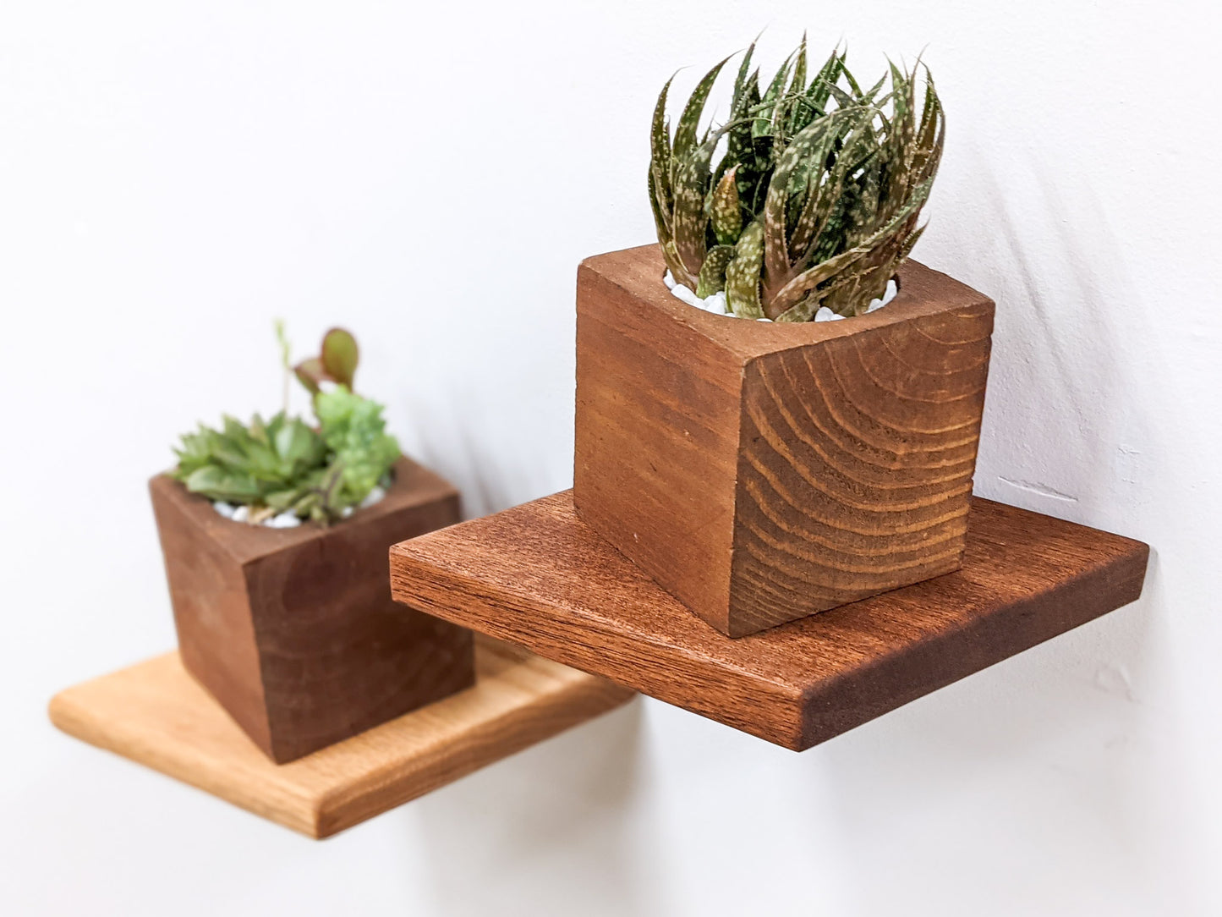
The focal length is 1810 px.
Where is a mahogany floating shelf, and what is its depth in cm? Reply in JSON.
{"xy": [776, 663], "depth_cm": 51.1}
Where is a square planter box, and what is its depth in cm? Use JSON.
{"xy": [775, 441], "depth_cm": 50.3}
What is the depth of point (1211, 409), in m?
0.545
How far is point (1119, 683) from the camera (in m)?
0.597
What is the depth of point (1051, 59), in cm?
54.9
